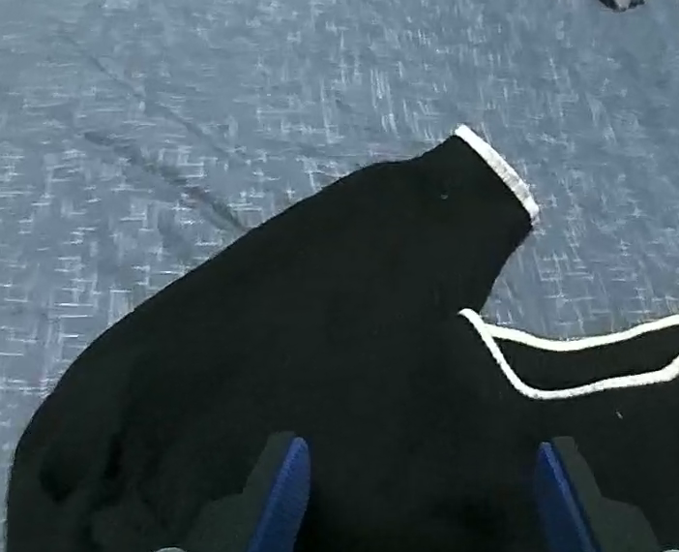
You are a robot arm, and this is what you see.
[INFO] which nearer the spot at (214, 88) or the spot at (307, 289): the spot at (307, 289)
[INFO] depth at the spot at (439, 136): 32 centimeters
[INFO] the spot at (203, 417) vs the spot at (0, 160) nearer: the spot at (203, 417)
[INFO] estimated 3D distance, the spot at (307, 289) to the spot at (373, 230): 4 centimeters
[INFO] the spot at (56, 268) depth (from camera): 25 centimeters
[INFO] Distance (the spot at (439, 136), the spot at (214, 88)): 13 centimeters
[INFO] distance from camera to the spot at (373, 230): 26 centimeters
